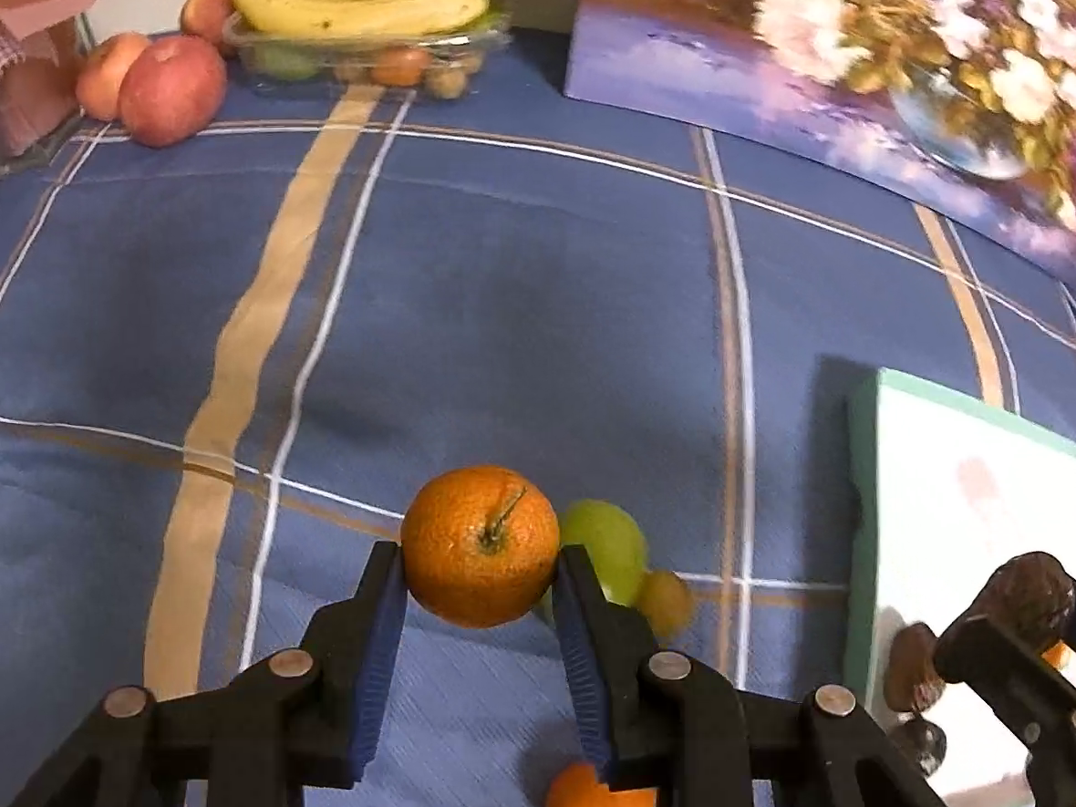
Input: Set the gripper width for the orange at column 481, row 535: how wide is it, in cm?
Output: From the image, the width of the orange at column 481, row 535 is estimated at 3.1 centimeters.
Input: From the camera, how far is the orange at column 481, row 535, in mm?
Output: From the viewpoint of this photo, the orange at column 481, row 535 is 105 millimeters away.
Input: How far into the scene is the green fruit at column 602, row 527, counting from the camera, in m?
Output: From the viewpoint of this photo, the green fruit at column 602, row 527 is 0.184 meters away.
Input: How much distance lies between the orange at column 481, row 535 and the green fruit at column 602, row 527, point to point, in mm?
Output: The straight-line distance between the orange at column 481, row 535 and the green fruit at column 602, row 527 is 91 millimeters.
